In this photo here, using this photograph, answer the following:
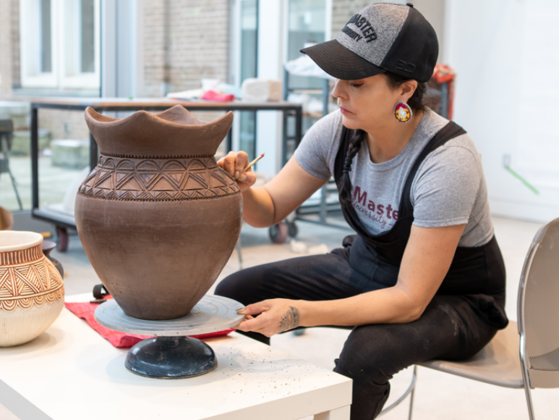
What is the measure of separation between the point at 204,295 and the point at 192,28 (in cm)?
335

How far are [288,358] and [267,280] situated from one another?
0.41 meters

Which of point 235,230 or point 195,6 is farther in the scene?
point 195,6

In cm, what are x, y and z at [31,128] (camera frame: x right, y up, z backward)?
(-128, 42, -339)

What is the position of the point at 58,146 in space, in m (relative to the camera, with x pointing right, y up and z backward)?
(-1.25, 0.36, -3.74)

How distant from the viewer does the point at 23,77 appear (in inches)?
139

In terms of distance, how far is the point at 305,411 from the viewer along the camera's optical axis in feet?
3.27

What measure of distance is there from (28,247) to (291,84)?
11.0 ft

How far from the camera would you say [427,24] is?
127 cm

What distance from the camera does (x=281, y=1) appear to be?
440 centimetres

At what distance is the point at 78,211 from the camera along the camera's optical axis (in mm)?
1040

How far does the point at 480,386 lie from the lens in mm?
2015

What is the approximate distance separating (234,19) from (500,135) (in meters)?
2.12

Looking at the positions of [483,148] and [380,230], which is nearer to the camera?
[380,230]

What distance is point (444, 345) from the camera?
125 centimetres

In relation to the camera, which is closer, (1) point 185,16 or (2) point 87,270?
(2) point 87,270

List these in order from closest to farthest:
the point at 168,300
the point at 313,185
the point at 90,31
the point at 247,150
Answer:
1. the point at 168,300
2. the point at 313,185
3. the point at 90,31
4. the point at 247,150

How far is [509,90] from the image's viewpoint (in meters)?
4.79

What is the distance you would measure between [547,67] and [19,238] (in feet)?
13.8

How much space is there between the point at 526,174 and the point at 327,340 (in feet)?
9.88

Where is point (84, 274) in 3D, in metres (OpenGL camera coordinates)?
(-0.89, -0.29, -3.02)

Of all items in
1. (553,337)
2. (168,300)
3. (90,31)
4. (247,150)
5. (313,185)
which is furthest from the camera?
(247,150)

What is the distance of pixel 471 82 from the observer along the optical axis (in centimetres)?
502
